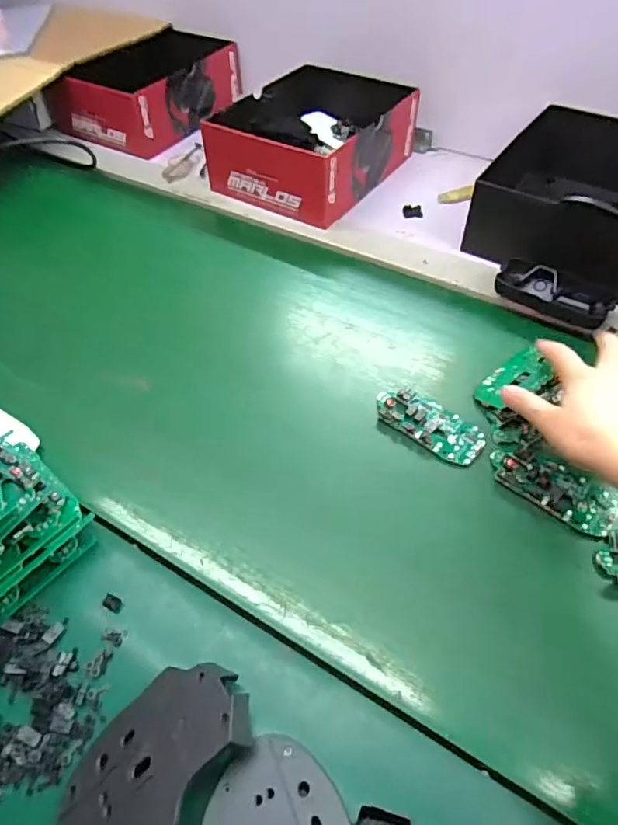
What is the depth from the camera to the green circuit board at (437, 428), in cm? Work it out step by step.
Edges: (378, 395), (479, 456)
Actual size across the view ≈ 10.3 cm
Size in pixels = √((479 - 378)² + (456 - 395)²) = 118 px
Focal length ≈ 530 px
Distance from the camera = focal length × actual size / size in pixels = 530 × 10.3 / 118 = 46.3 cm
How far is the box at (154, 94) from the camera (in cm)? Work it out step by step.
Edges: (54, 125), (237, 50)
Actual size across the view ≈ 31.3 cm
Size in pixels = √((237 - 54)² + (125 - 50)²) = 198 px
Distance from the camera = focal length × actual size / size in pixels = 530 × 31.3 / 198 = 83.8 cm
